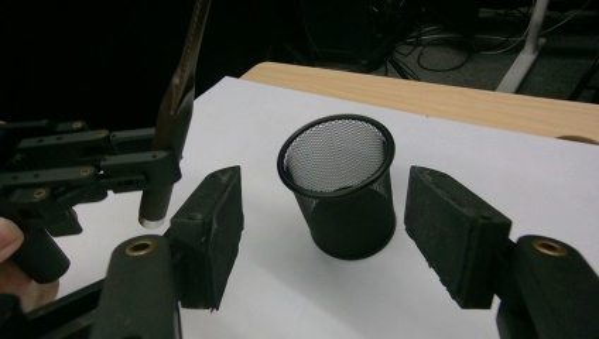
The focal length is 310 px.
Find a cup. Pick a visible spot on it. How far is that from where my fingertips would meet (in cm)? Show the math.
Where the fingertips would meet: at (323, 186), depth ≈ 11.2 cm
Cup: at (335, 154), depth ≈ 28.6 cm
Forward = object depth - fingertip depth = 28.6 - 11.2 = 17.4 cm
Right of the fingertips ≈ 2.5 cm
Down from the fingertips ≈ -2.0 cm
Distance = √(forward² + right² + down²) = √(17.4² + 2.5² + (-2.0)²) = 17.7 cm
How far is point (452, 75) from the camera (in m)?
1.44
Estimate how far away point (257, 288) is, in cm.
28.0
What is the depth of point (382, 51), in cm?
158.8
